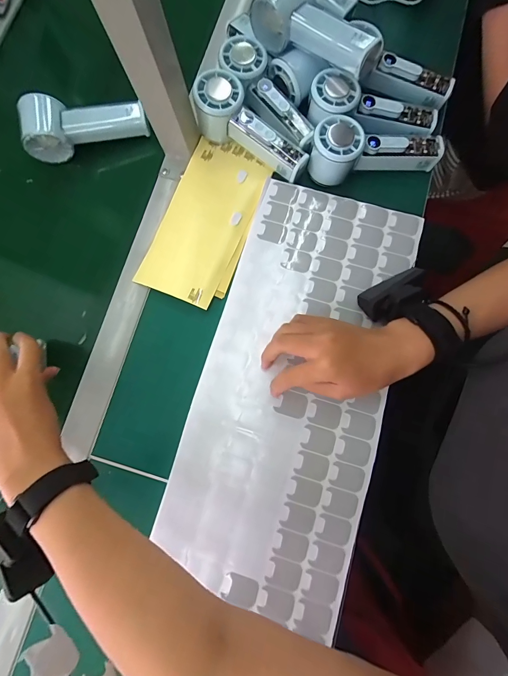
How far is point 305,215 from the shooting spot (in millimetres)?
389

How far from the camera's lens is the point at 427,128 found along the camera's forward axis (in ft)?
1.24

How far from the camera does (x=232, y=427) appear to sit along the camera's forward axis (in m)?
0.35

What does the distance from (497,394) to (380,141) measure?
0.960 ft

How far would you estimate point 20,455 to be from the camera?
0.31 metres

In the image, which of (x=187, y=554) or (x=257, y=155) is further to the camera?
(x=257, y=155)

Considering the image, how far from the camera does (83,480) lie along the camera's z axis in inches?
12.34

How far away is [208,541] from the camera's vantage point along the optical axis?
1.160 ft

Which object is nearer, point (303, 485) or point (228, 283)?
point (303, 485)

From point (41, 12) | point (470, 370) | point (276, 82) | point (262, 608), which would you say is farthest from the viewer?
point (41, 12)

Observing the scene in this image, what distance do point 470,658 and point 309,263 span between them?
606mm

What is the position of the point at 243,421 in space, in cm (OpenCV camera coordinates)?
(-0.9, 8.6, 35.4)

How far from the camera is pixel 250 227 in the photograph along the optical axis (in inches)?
15.32

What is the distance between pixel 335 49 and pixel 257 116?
10.6cm

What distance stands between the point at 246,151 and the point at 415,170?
21.4 centimetres

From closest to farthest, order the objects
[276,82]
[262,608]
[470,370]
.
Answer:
1. [470,370]
2. [262,608]
3. [276,82]

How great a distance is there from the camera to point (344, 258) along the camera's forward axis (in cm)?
38.0

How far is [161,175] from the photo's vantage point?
0.42 meters

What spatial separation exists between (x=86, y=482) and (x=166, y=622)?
13.1 cm

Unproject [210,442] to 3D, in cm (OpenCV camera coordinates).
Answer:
(-4.4, 10.7, 35.5)

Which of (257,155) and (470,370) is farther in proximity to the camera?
(257,155)

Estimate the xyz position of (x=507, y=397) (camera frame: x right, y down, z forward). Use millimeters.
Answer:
(203, 46, 260)

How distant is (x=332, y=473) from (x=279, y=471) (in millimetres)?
54
